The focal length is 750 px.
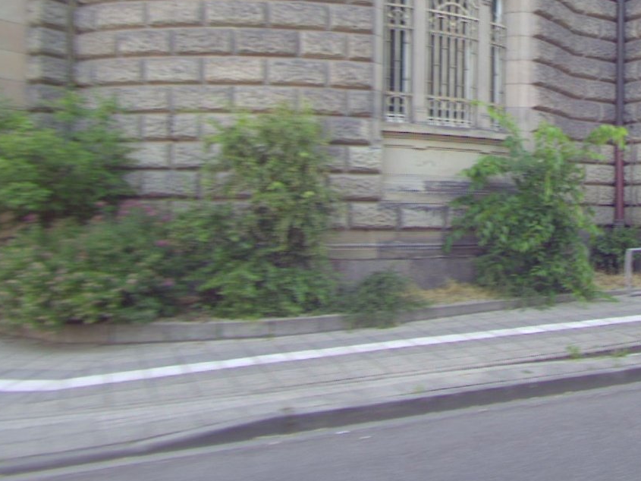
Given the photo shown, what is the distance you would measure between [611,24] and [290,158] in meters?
7.03

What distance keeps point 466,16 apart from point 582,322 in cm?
490

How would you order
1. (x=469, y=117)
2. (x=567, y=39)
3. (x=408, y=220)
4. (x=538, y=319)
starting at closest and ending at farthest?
1. (x=538, y=319)
2. (x=408, y=220)
3. (x=469, y=117)
4. (x=567, y=39)

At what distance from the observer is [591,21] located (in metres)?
11.9

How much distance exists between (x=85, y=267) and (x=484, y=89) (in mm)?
5912

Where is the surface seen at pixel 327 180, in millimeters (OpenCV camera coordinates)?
(107, -721, 9445)

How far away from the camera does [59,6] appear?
10.1 metres

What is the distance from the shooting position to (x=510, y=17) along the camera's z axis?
10654mm

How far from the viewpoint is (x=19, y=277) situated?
776 cm

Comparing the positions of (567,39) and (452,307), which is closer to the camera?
(452,307)

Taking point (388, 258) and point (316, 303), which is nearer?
point (316, 303)

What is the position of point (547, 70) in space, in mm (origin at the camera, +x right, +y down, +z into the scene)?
(3436, -2491, 10881)

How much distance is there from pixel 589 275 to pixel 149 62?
21.3ft

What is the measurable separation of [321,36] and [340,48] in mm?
283

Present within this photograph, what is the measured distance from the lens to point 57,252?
25.6 feet

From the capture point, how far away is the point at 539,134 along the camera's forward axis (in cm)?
1070

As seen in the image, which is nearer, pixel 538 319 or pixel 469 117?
pixel 538 319

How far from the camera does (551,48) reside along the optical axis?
11.0 meters

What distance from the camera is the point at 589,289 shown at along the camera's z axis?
9403 mm

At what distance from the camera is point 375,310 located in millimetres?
8176

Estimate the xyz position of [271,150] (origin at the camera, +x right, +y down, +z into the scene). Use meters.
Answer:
(-0.52, -0.95, 8.44)

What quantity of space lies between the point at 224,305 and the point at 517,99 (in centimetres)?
531

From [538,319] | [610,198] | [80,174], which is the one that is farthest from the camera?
[610,198]
